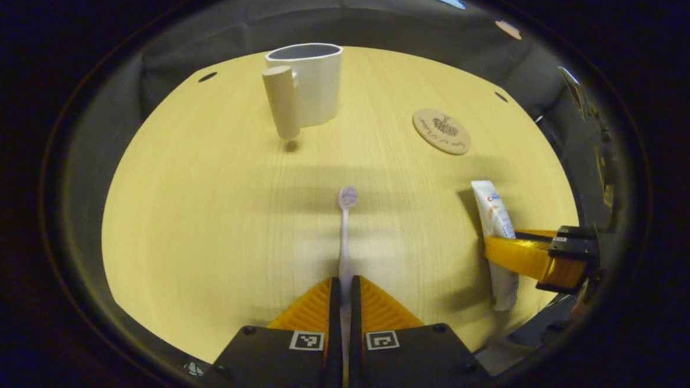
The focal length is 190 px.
| the spot at pixel [192, 179] observed depth (millimetres) | 200 |
| the spot at pixel [215, 163] z-depth (millimetres) | 212 |
| the spot at pixel [397, 262] depth estimate (millimetres) | 168 |
| the spot at pixel [265, 279] camera distance (millimetres) | 153 |
| the spot at pixel [358, 140] depth (millimetres) | 229 |
| sensor-to-spot at pixel [402, 206] distance (millimetres) | 195 |
